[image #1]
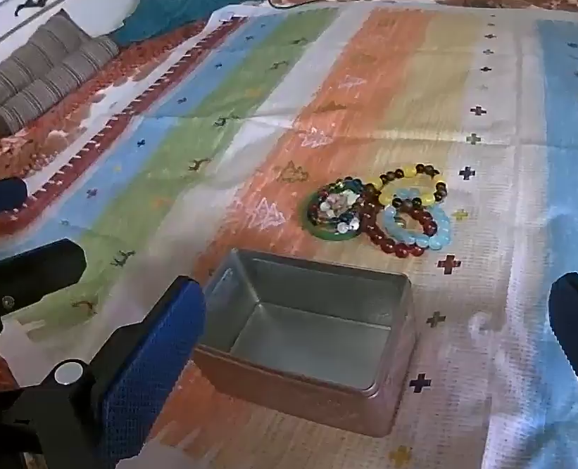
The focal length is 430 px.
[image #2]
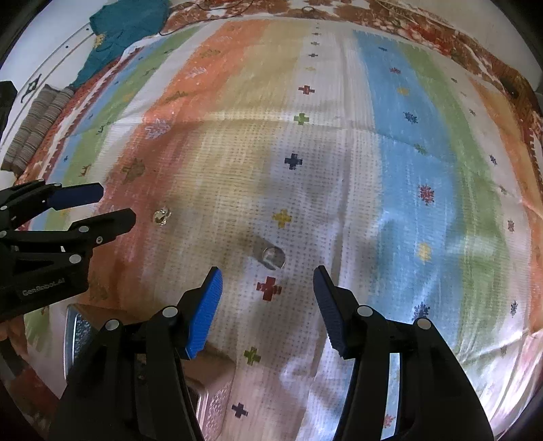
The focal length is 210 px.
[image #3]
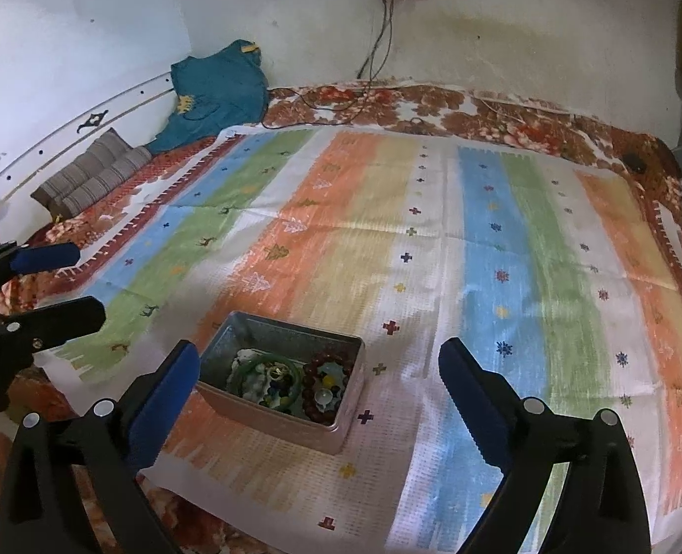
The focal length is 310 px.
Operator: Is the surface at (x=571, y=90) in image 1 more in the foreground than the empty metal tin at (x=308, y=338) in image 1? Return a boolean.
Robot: false
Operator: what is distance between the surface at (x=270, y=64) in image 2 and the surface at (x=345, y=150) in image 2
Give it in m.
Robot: Close to 0.193 meters.
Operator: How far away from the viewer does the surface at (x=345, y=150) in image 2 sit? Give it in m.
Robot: It's roughly 0.187 meters from the lens.
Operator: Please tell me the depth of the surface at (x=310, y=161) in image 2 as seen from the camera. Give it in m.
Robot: It's 0.188 meters away.
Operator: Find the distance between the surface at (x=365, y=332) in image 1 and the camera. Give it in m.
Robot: 0.328 meters, roughly.
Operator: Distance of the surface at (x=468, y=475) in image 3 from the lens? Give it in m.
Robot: Depth: 0.220 meters.
